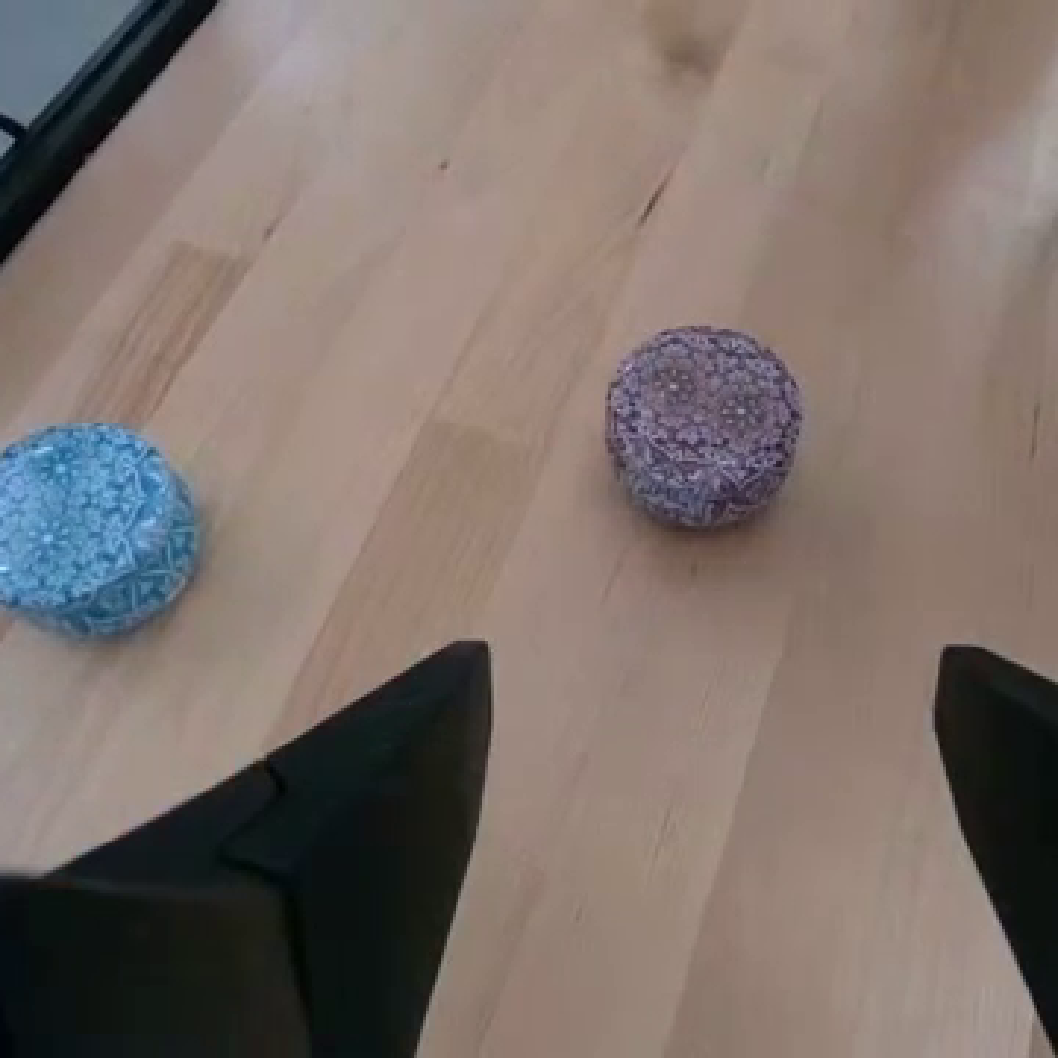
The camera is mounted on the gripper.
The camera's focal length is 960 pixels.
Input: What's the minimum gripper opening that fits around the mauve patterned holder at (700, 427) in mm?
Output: 60
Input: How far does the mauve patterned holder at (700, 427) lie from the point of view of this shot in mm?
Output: 293
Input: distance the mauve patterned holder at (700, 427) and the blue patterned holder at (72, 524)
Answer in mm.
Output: 185
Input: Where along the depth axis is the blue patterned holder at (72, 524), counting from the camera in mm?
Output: 270
